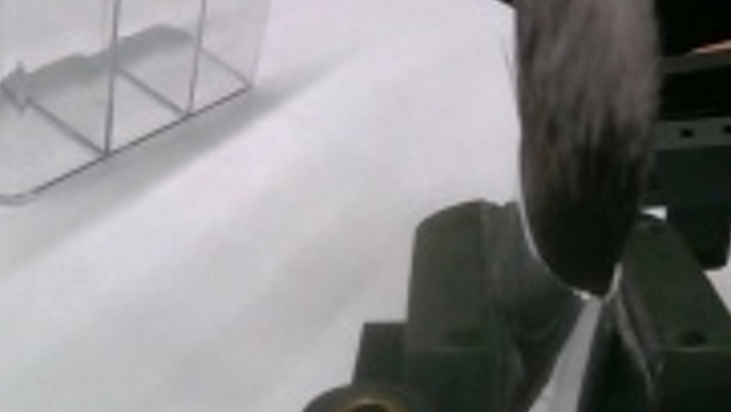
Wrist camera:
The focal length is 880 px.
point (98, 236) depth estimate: 300 mm
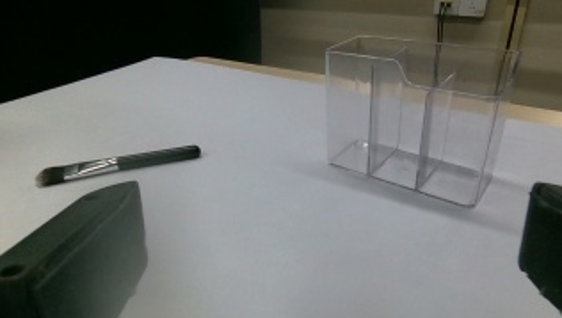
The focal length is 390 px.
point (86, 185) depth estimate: 338 mm
